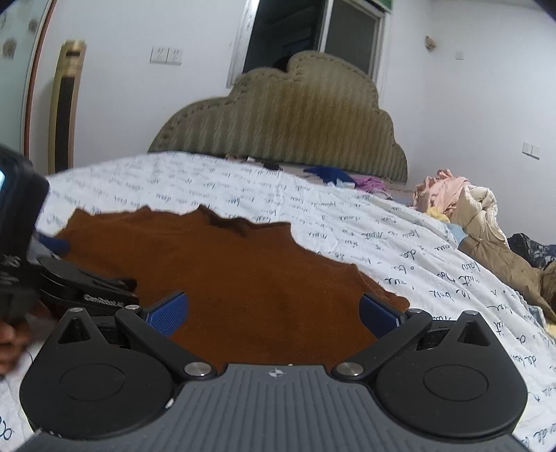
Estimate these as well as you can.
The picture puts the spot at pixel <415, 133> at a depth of 2066 mm.
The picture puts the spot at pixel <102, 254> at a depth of 256 mm.
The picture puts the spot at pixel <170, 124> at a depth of 1146 mm.
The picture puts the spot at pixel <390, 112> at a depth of 1829 mm.
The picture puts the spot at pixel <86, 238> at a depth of 266 mm.
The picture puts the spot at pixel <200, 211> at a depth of 422 mm.
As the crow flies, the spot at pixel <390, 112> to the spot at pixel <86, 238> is 2212 mm.
